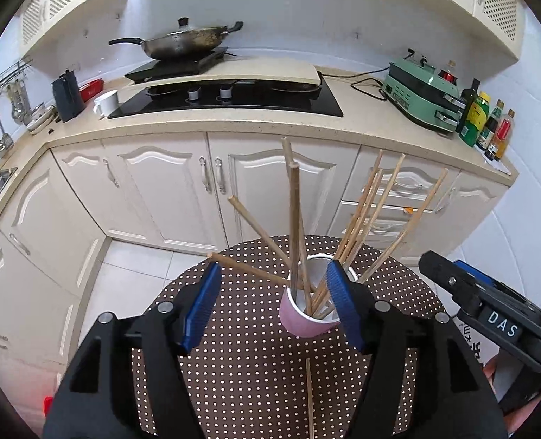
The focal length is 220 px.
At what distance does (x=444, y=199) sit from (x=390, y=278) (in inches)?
21.30

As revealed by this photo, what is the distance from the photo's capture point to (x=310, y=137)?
19.41 inches

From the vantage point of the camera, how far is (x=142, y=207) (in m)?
0.78

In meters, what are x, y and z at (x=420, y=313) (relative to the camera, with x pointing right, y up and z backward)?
(0.255, -0.165, -0.282)

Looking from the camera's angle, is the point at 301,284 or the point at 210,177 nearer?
the point at 301,284

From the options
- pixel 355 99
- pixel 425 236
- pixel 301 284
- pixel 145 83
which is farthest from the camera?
pixel 425 236

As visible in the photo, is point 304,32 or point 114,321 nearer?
point 114,321

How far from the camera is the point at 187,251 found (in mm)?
1058

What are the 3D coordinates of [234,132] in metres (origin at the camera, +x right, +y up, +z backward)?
(-0.091, 0.214, -0.503)

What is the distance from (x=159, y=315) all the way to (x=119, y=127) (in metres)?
0.64

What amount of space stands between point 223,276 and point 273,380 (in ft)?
0.57

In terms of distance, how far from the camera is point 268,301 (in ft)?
1.00

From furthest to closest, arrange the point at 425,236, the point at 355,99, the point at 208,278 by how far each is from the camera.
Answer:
the point at 425,236, the point at 355,99, the point at 208,278

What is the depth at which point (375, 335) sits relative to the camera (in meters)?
0.07

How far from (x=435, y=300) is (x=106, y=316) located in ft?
1.47

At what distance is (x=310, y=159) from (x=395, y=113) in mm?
377

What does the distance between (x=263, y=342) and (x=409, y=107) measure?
76.1 centimetres

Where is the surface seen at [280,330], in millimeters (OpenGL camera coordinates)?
(14, -157, -278)

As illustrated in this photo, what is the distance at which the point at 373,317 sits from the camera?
0.247 feet

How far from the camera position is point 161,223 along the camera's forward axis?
2.818ft

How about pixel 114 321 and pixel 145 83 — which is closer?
pixel 114 321

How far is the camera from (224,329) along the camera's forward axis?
27.3 centimetres

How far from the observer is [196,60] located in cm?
46.4
